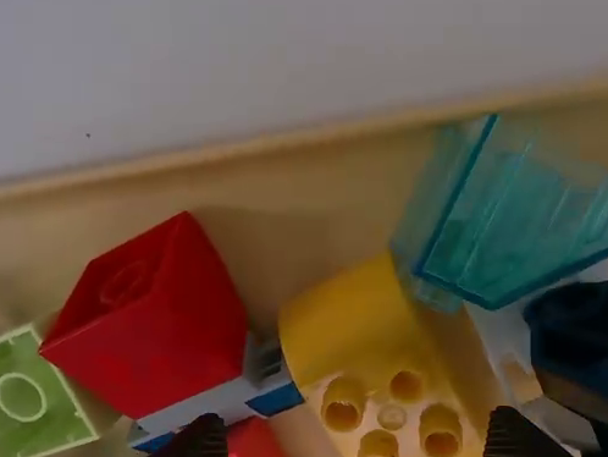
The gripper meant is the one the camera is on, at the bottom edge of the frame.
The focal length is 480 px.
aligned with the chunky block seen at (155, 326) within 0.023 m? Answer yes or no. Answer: no
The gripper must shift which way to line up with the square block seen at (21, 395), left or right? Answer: left
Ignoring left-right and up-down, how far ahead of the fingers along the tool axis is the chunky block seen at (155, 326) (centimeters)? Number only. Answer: 1.4
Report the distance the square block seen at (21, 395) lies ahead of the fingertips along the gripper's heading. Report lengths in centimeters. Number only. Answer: 2.2
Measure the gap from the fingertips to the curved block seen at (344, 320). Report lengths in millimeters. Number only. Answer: 26
